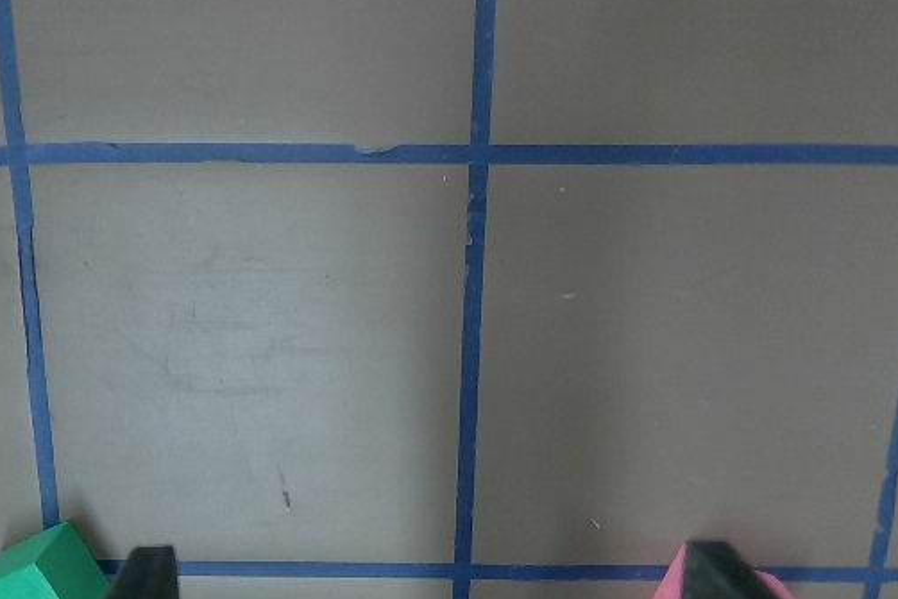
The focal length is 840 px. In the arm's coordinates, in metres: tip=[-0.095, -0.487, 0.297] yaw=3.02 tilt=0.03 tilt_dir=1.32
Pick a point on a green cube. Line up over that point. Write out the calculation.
Green cube: at (42, 590)
Spot straight below the gripper: (404, 300)
Gap right in the image: about -0.191 m
Gap up in the image: about -0.142 m
Image right, in the arm's axes = (cos(yaw), sin(yaw)) = (cos(3.02), sin(3.02)) = (-0.993, 0.121)
Image up, in the arm's axes = (-sin(yaw), cos(yaw)) = (-0.121, -0.993)
Move = gap right * image right + gap up * image up = -0.191 * (-0.993, 0.121) + (-0.142) * (-0.121, -0.993) = (0.207, 0.118) m
New position = tip + move = (-0.095, -0.487) + (0.207, 0.118) = (0.112, -0.369) m
Distance to move = sqrt(0.207^2 + 0.118^2) = 0.238 m
Already lined up (within 0.02 m)? 0.238 >= 0.02, so no
